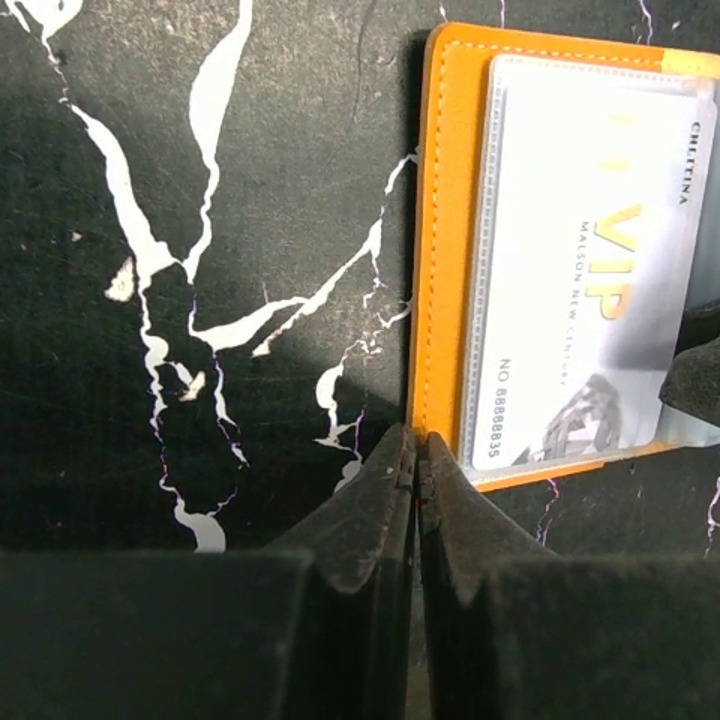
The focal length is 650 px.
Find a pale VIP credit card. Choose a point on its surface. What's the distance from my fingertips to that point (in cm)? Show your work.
Where the fingertips would meet: at (414, 443), depth: about 14.9 cm
Pale VIP credit card: at (597, 131), depth: about 13.8 cm
Forward = object depth - fingertip depth = 13.8 - 14.9 = -1.1 cm
Right of the fingertips: about 3.9 cm
Down from the fingertips: about -6.8 cm
Total distance = sqrt(forward^2 + right^2 + down^2) = sqrt((-1.1)^2 + 3.9^2 + (-6.8)^2) = 7.9 cm
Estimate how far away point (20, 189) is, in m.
0.10
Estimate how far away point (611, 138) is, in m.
0.14
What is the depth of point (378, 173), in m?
0.13
